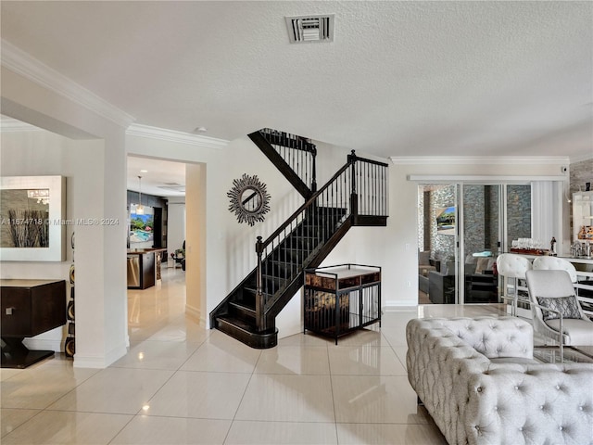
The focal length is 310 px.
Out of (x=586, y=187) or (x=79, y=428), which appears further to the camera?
(x=586, y=187)

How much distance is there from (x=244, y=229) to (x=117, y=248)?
194 centimetres

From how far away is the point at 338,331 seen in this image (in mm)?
4105

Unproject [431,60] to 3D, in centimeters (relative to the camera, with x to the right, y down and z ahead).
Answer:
(107, -128, 249)

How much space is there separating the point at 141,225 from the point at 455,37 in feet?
37.0

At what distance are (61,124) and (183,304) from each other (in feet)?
13.4

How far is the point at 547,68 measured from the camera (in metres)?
2.60

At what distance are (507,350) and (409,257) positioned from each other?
11.7 feet

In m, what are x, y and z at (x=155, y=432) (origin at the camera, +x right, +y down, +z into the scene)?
(-1.03, 1.53, 2.30)

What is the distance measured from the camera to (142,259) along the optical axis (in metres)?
7.50

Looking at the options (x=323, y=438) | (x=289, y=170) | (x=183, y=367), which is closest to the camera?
(x=323, y=438)

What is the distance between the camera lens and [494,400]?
1.57m

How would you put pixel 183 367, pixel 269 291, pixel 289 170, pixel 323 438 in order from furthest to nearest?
pixel 289 170
pixel 269 291
pixel 183 367
pixel 323 438

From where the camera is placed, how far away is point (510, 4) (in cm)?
187

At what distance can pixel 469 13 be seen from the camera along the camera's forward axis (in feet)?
6.36

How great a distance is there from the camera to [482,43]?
226 centimetres

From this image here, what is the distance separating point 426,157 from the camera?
591cm

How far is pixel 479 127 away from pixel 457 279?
3169 mm

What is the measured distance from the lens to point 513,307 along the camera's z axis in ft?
17.5

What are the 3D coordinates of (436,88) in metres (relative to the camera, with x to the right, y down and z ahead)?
(1.34, -1.28, 3.01)

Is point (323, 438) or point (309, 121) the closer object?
point (323, 438)

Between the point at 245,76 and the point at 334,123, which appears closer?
the point at 245,76

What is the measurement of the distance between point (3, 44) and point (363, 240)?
5.14m
